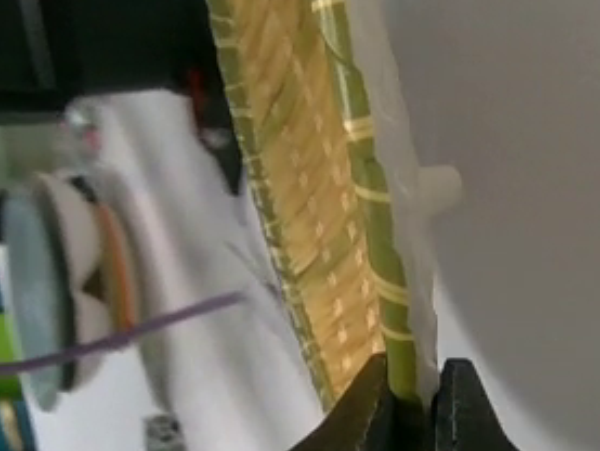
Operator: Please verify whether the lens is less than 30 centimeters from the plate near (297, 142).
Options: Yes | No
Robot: Yes
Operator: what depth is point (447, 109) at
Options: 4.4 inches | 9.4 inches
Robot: 9.4 inches
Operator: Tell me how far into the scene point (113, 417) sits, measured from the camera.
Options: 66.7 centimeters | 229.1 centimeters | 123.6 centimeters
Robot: 123.6 centimeters
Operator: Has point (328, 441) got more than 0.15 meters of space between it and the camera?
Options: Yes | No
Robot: No
